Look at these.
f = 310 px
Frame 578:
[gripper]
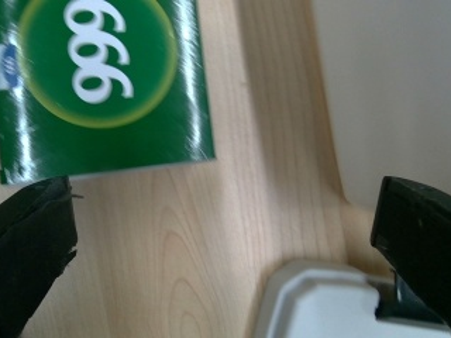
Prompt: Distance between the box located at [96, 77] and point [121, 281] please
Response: 12.4 cm

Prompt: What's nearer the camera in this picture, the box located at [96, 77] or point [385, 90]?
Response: the box located at [96, 77]

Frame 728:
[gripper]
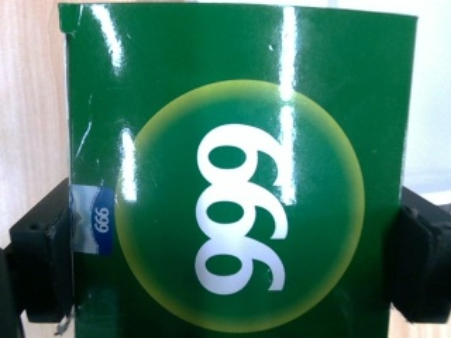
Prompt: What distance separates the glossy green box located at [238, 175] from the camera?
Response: 7.0 cm

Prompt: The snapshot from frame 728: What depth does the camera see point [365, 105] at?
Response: 7.2 cm

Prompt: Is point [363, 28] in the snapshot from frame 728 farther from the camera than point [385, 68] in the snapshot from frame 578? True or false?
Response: false

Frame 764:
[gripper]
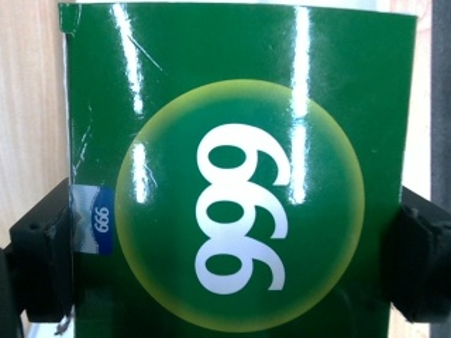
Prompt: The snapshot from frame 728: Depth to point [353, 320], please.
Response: 8.0 cm

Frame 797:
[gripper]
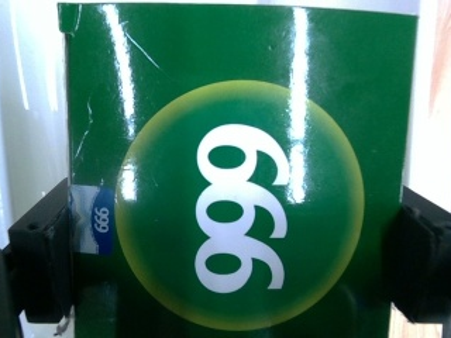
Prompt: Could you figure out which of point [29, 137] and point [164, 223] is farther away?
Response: point [29, 137]

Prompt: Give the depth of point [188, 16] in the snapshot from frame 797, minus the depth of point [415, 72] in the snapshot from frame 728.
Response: -27.9 cm

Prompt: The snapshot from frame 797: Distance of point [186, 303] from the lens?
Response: 7.3 cm

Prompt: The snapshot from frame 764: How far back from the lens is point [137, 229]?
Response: 7.0 cm

